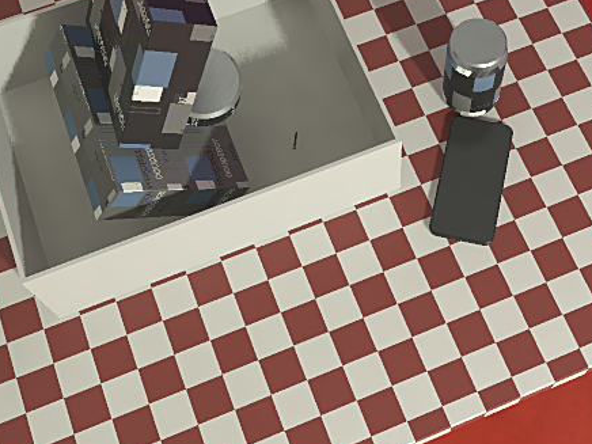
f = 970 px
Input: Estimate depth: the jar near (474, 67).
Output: ~40.4in.
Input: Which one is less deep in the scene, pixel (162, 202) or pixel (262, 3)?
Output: Pixel (162, 202).
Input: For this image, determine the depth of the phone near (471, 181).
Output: ~42.9in.
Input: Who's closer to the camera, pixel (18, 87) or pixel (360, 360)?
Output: Pixel (360, 360).
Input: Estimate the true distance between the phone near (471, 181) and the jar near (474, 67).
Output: ~5.4in.
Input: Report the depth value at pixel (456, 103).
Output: ~43.6in.
